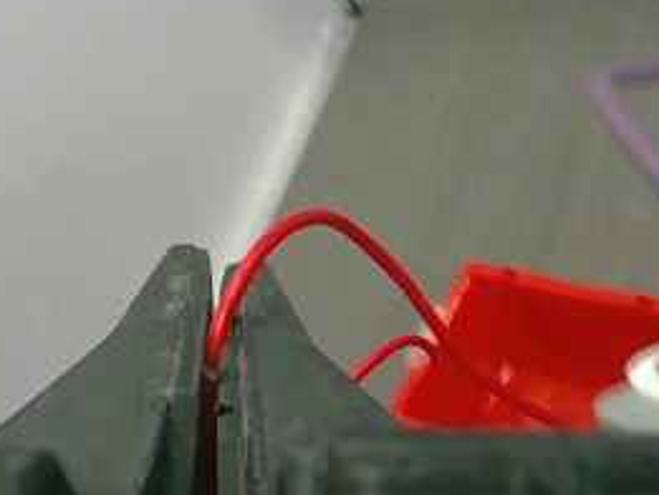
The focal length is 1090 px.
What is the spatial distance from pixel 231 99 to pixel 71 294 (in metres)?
0.24

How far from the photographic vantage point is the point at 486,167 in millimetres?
861

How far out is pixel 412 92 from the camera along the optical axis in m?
0.95

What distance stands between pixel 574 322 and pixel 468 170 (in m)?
0.21

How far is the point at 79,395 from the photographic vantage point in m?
0.09

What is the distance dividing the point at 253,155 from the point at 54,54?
236 mm

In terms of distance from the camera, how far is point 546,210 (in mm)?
809

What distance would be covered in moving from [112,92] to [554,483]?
836 mm

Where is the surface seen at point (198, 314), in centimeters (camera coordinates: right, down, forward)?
(-1.4, 0.7, 11.7)

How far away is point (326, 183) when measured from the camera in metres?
0.94

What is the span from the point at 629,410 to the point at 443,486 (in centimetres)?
27.1

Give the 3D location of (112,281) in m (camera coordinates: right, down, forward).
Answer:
(-0.171, 0.026, 0.850)

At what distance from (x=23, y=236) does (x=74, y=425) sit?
72.4cm

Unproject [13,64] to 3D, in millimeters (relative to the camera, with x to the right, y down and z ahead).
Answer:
(-230, -133, 768)

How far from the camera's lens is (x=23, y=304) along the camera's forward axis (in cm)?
78.4

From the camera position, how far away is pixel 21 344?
785 mm

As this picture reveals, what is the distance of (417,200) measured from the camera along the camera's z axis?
34.65 inches

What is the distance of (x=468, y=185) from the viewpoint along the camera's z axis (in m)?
0.86
